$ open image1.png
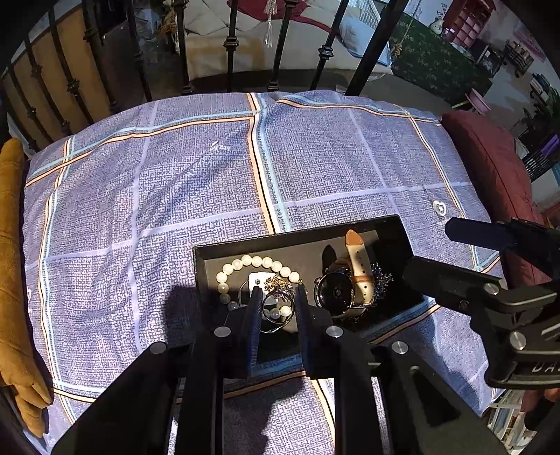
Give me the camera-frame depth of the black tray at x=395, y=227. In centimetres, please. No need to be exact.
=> Roughly 21 cm from the viewpoint.
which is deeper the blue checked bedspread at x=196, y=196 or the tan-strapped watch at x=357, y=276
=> The blue checked bedspread is farther.
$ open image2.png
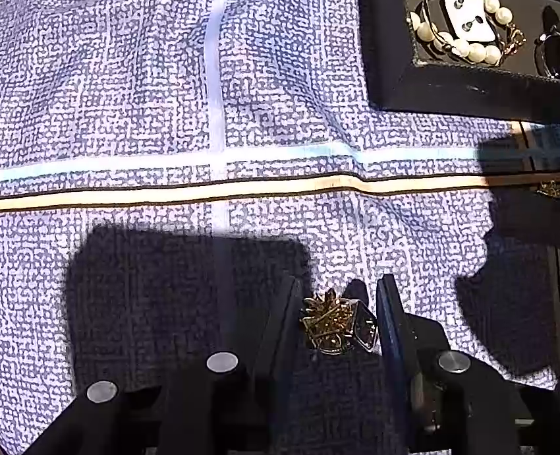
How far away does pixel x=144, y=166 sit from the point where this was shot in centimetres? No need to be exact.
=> That's 15 cm.
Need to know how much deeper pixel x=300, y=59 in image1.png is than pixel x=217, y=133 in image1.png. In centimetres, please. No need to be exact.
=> Estimated 49 cm.
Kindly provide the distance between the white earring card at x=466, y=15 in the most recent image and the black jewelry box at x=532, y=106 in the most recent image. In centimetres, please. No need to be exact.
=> Just about 6 cm.
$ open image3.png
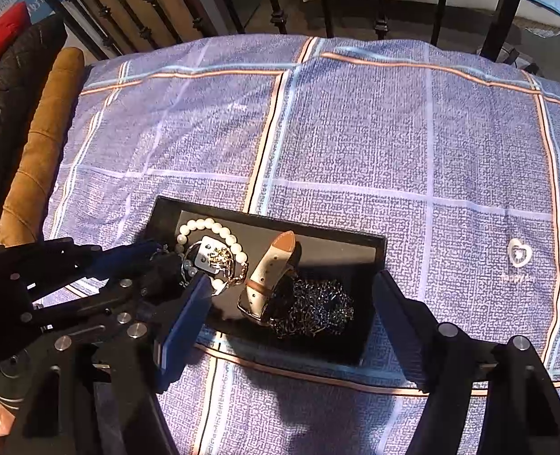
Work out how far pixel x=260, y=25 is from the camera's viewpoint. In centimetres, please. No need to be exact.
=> Maybe 100 cm.
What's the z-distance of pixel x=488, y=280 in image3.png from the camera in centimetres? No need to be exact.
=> 19 cm from the camera.
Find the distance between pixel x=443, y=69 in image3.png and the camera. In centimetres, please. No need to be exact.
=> It's 23 cm away.
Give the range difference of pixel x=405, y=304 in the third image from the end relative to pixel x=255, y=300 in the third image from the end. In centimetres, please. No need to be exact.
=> Around 8 cm deeper.
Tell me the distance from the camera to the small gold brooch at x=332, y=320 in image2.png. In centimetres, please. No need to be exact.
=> Somewhere near 14 cm.
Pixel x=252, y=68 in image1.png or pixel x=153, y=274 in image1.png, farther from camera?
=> That's pixel x=252, y=68 in image1.png.
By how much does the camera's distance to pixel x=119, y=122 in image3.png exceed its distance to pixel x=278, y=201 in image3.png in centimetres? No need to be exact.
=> 8 cm farther.
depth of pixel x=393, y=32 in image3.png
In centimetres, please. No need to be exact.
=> Around 82 cm.
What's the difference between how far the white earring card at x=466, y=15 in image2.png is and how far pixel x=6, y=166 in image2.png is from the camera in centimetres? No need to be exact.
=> About 3 cm further away.
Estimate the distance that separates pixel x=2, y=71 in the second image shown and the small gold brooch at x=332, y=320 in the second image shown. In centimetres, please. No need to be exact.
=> ~19 cm
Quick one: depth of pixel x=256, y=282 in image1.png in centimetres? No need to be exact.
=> It's 19 cm away.
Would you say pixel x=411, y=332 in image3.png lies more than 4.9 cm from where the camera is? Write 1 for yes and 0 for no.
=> 1
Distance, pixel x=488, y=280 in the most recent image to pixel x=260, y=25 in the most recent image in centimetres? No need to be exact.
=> Roughly 128 cm.
